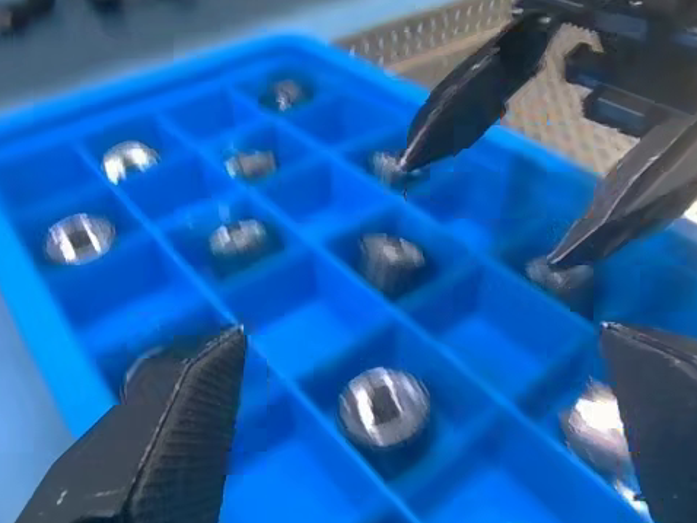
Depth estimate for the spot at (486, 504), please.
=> 20.0cm.
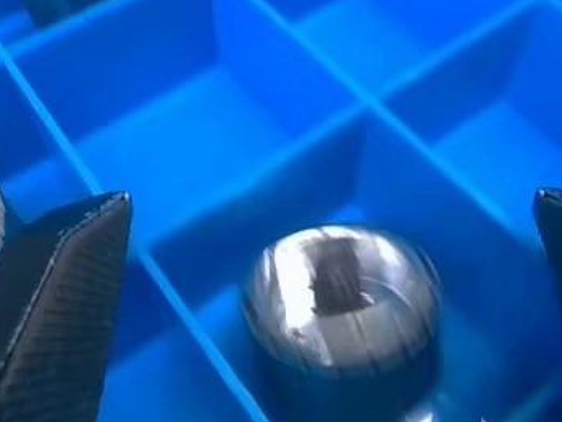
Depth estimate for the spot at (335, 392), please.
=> 11.2cm.
